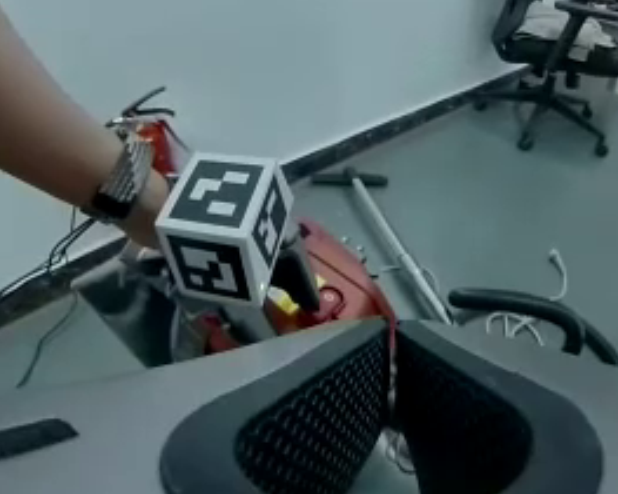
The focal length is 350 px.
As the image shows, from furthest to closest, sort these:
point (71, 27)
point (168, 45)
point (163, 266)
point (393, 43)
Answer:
point (393, 43) > point (168, 45) > point (71, 27) > point (163, 266)

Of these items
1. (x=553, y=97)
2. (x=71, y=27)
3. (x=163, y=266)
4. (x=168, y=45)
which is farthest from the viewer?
(x=553, y=97)

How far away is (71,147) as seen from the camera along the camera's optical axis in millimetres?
229

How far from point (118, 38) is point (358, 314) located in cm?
73.2

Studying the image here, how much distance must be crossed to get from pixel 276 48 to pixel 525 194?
97.7cm

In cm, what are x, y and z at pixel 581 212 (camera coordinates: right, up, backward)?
(94.0, 6.9, -101.8)

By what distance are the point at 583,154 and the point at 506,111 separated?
0.46m

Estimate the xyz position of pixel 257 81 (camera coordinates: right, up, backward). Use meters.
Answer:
(-0.156, 0.440, -0.909)

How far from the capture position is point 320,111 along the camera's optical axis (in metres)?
1.10

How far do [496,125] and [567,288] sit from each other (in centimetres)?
90.1

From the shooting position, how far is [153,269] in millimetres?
323

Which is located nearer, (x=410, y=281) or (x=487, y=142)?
(x=410, y=281)

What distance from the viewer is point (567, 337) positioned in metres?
0.57

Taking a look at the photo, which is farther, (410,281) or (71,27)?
(410,281)

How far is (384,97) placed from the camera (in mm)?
1212

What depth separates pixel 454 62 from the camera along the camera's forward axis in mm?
1305

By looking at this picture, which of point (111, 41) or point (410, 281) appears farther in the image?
point (410, 281)

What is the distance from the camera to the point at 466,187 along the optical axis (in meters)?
1.16

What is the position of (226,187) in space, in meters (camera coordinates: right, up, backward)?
(-0.055, 0.038, -0.239)

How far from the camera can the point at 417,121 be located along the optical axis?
1.41 m

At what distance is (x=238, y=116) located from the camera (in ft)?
3.12

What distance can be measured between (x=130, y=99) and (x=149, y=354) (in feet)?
1.78

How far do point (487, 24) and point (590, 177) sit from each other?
0.86 meters
